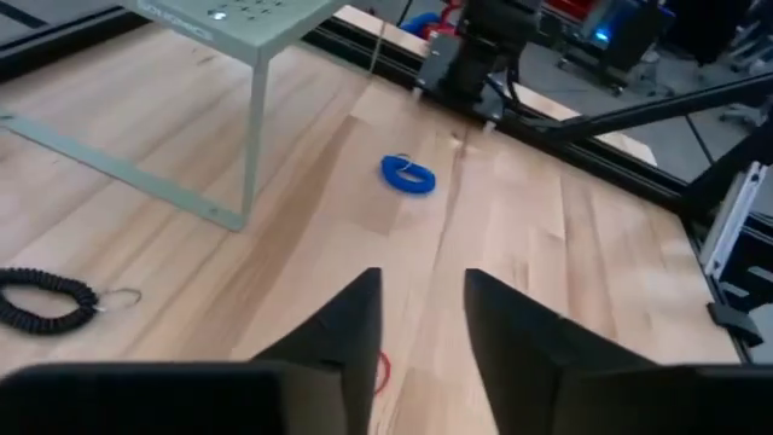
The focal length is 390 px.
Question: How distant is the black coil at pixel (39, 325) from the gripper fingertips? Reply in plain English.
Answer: Approximately 0.230 meters.

